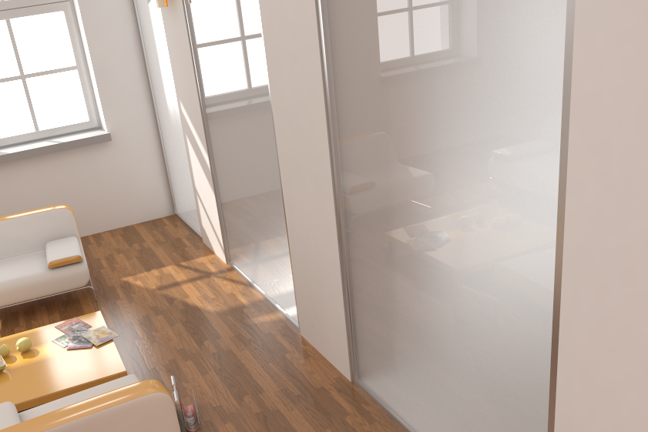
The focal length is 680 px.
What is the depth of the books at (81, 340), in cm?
456.2
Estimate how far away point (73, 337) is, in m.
4.63
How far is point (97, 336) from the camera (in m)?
4.57
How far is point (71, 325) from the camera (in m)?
4.78
